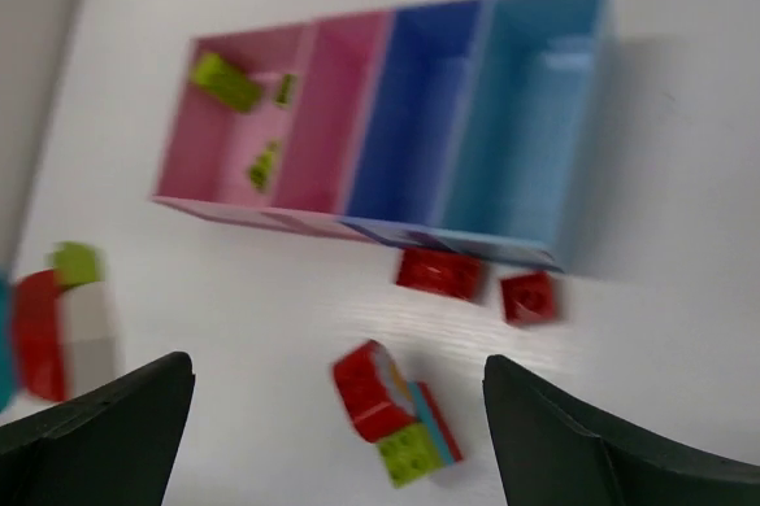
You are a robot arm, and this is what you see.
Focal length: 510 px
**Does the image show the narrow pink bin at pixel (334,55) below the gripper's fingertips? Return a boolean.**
false

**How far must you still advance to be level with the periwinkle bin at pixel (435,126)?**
roughly 29.5 cm

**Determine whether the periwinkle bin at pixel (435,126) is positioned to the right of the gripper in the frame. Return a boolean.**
true

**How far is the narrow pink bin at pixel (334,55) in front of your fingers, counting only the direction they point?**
roughly 36.0 cm

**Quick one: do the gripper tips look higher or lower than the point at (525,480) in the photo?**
higher

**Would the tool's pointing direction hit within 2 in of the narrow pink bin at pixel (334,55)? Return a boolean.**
false

